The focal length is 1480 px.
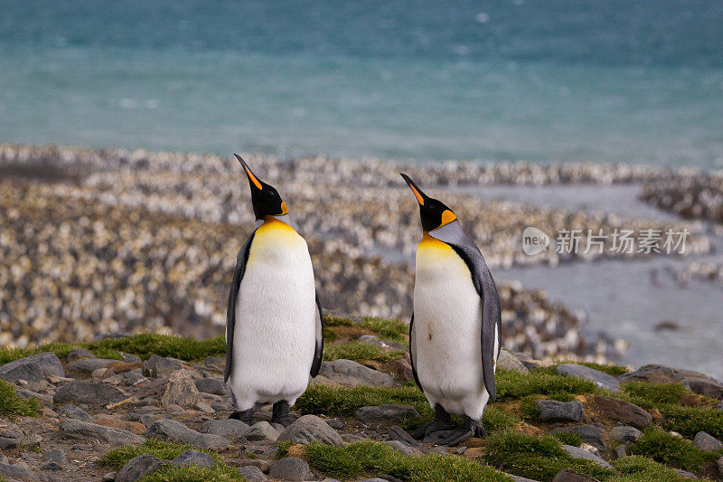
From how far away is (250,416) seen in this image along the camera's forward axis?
10.8m

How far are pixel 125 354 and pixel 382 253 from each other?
30.1m

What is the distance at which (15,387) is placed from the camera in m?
11.3

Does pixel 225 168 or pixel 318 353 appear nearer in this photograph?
pixel 318 353

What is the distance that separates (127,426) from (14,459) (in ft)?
5.71

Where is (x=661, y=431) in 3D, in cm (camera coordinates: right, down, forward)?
(226, 144, 1115)

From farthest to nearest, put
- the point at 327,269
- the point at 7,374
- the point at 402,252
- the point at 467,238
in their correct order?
the point at 402,252
the point at 327,269
the point at 7,374
the point at 467,238

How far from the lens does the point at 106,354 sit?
48.7ft

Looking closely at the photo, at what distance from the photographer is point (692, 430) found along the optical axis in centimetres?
1184

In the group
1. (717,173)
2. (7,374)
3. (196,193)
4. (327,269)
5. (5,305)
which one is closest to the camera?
(7,374)

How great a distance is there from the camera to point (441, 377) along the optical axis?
34.0 feet

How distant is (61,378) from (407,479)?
508 cm

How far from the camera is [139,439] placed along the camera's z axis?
9.34 m

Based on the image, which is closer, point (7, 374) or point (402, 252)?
point (7, 374)

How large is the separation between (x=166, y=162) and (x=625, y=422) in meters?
66.1

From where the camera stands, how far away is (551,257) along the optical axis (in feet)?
142

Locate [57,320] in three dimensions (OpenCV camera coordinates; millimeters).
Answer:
(-5969, 1561, 29047)

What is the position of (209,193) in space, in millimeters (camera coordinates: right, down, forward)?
(-5779, -1783, 56156)

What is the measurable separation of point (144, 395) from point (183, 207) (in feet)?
132

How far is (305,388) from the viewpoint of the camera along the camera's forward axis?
11.1 m

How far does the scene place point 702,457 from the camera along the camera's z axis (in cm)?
1079

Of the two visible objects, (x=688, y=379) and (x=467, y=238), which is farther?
(x=688, y=379)

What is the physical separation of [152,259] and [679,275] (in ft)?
45.9
